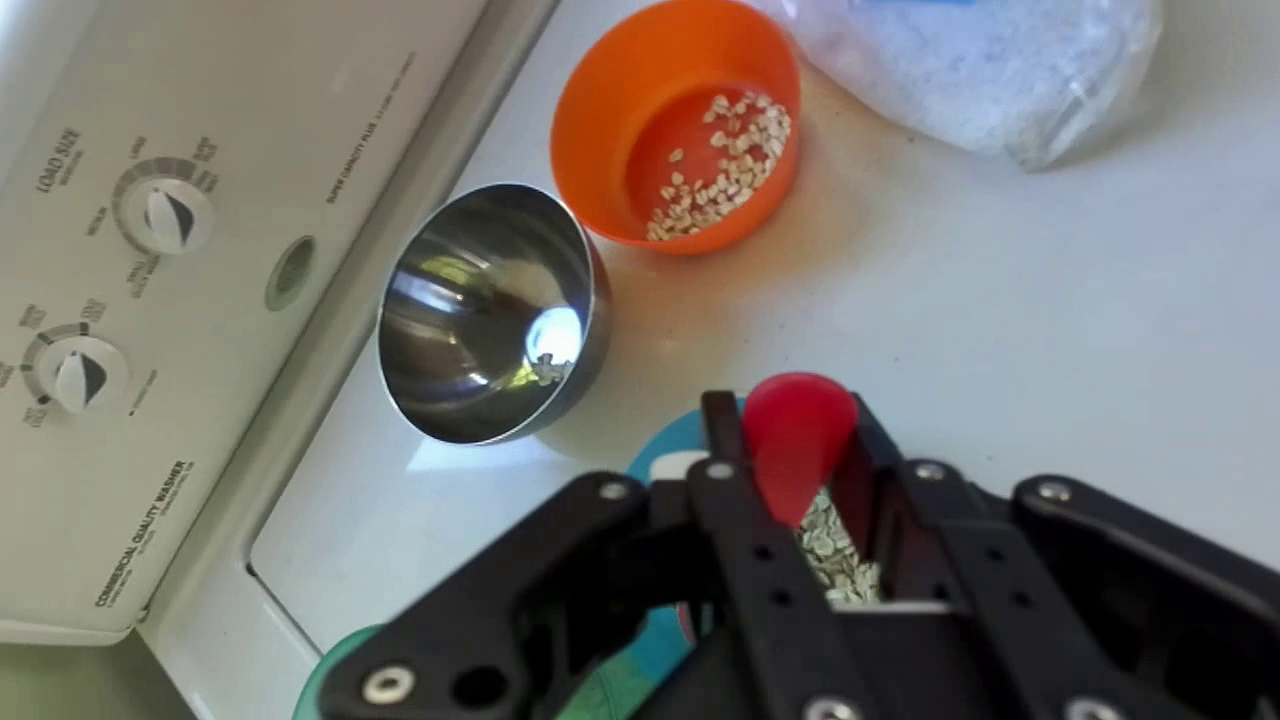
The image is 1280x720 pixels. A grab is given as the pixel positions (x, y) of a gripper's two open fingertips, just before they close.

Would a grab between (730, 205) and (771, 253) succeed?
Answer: Yes

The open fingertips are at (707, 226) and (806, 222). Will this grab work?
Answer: No

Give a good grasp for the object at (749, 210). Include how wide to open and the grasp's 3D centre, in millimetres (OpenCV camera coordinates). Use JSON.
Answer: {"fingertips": [[722, 204], [785, 245]], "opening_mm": 37, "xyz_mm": [48, -62, 327]}

